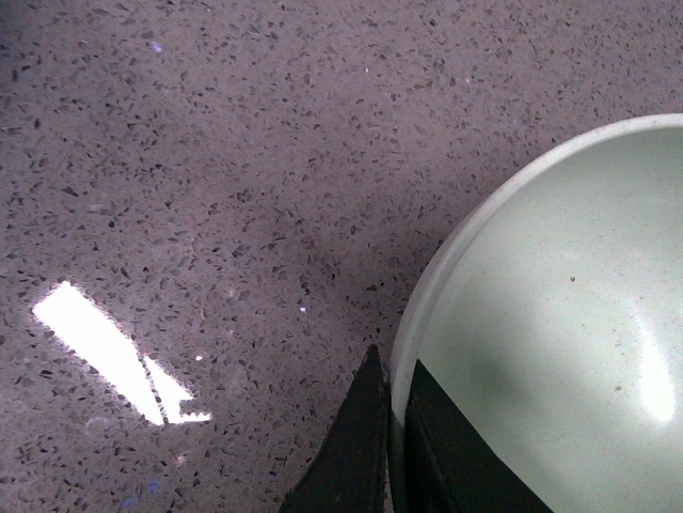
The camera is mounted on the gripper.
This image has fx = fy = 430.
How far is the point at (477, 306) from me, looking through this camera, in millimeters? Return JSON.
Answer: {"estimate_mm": 120}
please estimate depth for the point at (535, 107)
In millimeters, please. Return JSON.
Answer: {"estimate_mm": 175}
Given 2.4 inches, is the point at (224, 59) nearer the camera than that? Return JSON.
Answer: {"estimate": false}
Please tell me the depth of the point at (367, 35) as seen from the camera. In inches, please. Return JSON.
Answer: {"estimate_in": 6}
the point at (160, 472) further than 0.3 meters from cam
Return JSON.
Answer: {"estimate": false}
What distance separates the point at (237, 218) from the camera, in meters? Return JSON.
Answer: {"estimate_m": 0.14}
